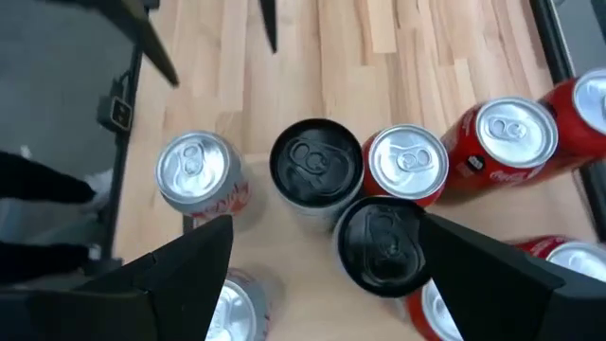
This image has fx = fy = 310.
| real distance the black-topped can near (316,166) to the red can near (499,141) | 13cm |
